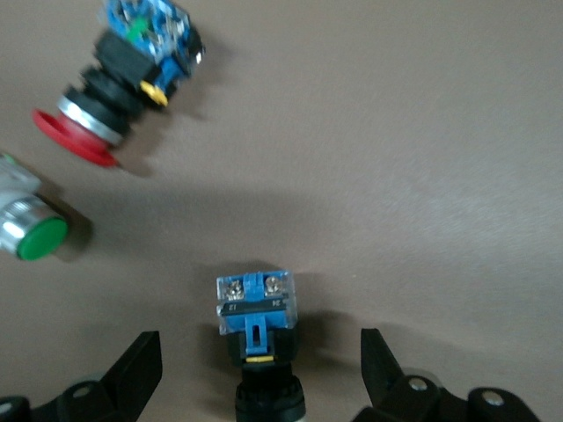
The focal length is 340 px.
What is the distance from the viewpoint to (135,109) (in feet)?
0.511

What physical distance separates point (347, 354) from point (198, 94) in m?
0.151

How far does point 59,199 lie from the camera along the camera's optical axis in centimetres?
18.1

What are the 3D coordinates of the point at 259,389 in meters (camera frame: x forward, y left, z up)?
(0.136, 0.010, -0.071)

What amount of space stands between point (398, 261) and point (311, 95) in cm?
9.2

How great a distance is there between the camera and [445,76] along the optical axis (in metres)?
0.164

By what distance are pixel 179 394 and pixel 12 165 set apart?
5.57 inches

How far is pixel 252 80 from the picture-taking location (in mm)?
172

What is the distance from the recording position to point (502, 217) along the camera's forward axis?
16.1 cm

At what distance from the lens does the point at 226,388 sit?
0.172 m

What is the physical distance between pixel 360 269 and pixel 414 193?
4.5 cm

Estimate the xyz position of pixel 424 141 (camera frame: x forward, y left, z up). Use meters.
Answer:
(0.165, -0.068, 0.034)

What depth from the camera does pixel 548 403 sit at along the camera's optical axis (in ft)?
0.520

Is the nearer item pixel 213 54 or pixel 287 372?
pixel 287 372

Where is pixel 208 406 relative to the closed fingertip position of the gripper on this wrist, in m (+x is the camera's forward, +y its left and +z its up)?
(0.009, 0.027, -0.040)

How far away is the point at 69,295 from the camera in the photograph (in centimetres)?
17.9

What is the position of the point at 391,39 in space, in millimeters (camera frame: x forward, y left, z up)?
(166, -53, 85)

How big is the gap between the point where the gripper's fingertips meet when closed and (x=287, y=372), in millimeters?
27

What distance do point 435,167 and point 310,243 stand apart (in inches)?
2.80

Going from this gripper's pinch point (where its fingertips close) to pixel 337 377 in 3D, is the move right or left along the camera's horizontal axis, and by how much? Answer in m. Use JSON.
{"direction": "right", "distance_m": 0.037}

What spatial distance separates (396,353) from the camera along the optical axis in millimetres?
165

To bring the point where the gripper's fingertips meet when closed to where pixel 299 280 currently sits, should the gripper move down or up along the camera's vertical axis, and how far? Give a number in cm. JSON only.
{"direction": "up", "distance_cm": 2.6}

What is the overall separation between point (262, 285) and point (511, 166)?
0.130m

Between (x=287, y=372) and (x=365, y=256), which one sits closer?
(x=287, y=372)
